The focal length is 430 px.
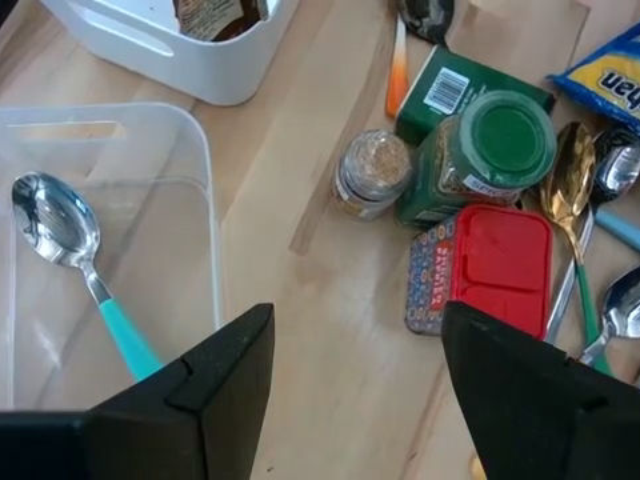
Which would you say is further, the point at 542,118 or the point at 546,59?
the point at 546,59

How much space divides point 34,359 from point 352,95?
256 mm

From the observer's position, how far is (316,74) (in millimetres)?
296

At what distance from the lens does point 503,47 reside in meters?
0.313

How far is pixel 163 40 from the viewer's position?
21.8 centimetres

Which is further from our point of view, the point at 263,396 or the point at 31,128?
the point at 31,128

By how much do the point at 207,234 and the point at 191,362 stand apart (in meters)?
0.204

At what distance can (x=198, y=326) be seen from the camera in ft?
0.852

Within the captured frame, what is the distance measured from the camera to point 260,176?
28.0 cm

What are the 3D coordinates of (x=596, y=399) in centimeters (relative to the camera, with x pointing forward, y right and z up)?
(6.0, 3.9, -2.3)

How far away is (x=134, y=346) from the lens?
238 mm

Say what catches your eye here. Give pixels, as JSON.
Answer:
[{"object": "clear container", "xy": [55, 334]}]

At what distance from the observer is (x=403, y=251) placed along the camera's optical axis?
0.919ft

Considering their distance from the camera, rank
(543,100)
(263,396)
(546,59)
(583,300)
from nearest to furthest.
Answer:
1. (263,396)
2. (543,100)
3. (583,300)
4. (546,59)

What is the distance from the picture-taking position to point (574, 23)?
0.322 meters

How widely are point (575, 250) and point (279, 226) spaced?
19.9cm

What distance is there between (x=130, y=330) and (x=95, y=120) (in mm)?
136

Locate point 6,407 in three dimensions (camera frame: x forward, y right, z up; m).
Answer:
(0.242, -0.178, -0.095)
